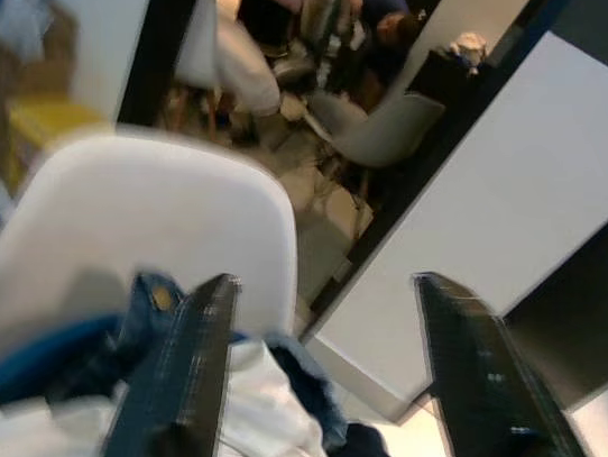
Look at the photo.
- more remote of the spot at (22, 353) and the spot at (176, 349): the spot at (22, 353)
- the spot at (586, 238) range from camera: 96.2 centimeters
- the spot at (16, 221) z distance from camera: 38.6 centimeters
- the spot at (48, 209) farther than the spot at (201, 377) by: 32.0 centimeters
